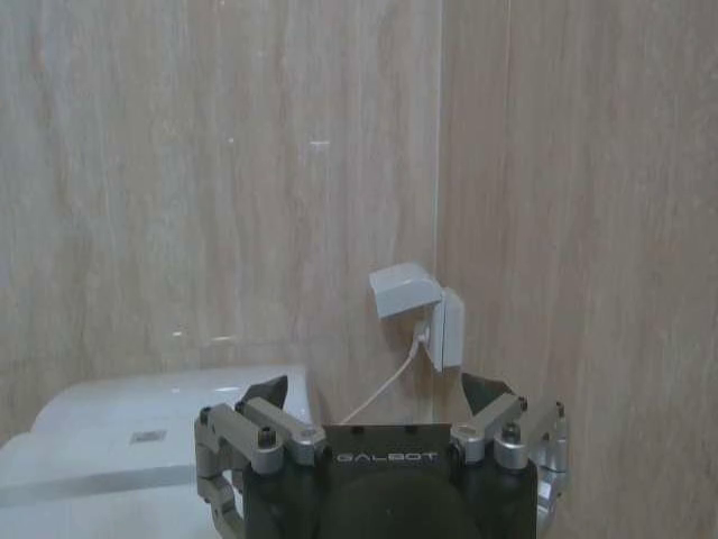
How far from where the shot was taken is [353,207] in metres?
0.723

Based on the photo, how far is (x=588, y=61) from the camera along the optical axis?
1.182ft

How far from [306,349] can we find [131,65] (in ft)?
1.642

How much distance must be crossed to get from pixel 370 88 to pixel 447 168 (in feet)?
0.607

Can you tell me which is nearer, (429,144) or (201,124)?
(201,124)

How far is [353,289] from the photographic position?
29.47 inches

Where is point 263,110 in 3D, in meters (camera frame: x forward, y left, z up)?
(0.673, 0.184, 0.227)

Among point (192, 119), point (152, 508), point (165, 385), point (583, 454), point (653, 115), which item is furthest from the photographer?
point (192, 119)

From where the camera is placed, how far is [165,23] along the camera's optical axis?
63.4 cm

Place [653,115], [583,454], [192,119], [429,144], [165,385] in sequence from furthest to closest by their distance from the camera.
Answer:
[429,144]
[192,119]
[165,385]
[583,454]
[653,115]

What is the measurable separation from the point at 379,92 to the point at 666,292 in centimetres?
53.4

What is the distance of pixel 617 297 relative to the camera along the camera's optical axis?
331mm

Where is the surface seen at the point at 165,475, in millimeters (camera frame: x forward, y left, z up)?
(448, 244, -187)

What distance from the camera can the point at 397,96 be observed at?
70.2 cm

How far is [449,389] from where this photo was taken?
694 mm

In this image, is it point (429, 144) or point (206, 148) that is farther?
point (429, 144)

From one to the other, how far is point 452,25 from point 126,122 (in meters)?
0.599

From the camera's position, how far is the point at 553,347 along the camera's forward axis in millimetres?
415

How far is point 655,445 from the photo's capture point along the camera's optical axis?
0.297 m

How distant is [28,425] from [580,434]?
36.85 inches

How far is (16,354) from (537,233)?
90.8 cm

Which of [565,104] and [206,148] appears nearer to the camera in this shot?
[565,104]

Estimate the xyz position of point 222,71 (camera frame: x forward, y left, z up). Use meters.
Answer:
(0.654, 0.252, 0.274)
